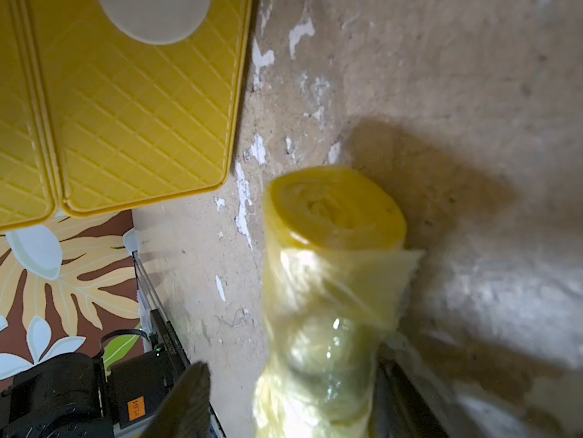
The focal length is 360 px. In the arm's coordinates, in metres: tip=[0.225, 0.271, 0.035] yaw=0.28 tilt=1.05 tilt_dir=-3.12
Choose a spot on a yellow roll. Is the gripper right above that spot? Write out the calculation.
Yellow roll: at (340, 265)
Spot straight below the gripper: (292, 381)
Error right in the picture: about 0.014 m
Error up in the picture: about 0.037 m
Picture right, in the arm's axes = (cos(yaw), sin(yaw)) = (cos(0.28), sin(0.28)) = (0.961, 0.276)
Picture up, in the arm's axes = (-sin(yaw), cos(yaw)) = (-0.276, 0.961)
Move = error right * picture right + error up * picture up = 0.014 * (0.961, 0.276) + 0.037 * (-0.276, 0.961) = (0.003, 0.039) m
Target = tip + move = (0.225, 0.271) + (0.003, 0.039) = (0.228, 0.310) m
Length of the move = sqrt(0.003^2 + 0.039^2) = 0.039 m
Lined up (within 0.02 m)? 0.039 >= 0.02, so no
